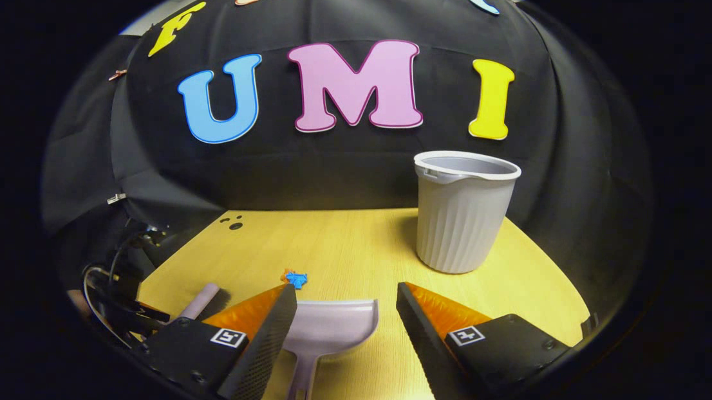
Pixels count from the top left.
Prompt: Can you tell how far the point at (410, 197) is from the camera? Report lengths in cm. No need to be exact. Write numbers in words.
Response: Sixty-six centimetres

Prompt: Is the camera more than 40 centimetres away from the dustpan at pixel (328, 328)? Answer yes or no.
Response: No

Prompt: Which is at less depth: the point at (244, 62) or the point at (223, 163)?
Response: The point at (244, 62)

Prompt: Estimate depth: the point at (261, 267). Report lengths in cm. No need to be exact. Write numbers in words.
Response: Forty-three centimetres

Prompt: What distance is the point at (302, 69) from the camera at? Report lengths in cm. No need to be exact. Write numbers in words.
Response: Forty-five centimetres

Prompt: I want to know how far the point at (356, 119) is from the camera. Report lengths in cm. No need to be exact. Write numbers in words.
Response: Fifty-three centimetres

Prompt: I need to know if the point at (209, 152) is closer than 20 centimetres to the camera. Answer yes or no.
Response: No

